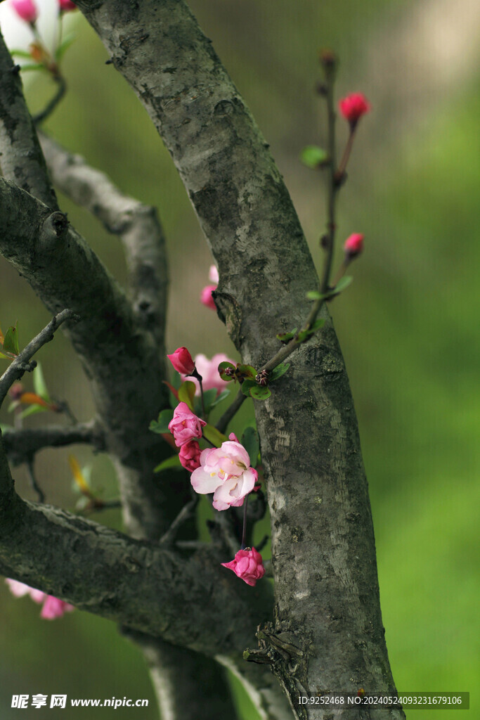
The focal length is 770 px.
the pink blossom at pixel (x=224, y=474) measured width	0.038 m
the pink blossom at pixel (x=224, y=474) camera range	0.428 m
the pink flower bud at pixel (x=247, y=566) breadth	0.019 m
